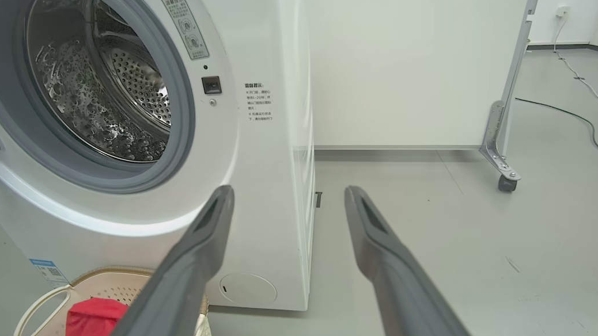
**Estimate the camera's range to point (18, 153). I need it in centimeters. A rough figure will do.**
40 cm

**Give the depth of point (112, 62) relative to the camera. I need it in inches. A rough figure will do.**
25 in

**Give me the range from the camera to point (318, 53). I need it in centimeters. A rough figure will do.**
84 cm

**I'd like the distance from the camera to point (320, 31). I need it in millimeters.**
806 mm

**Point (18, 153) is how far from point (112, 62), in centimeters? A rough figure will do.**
34 cm

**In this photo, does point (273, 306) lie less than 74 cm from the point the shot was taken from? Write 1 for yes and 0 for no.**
1

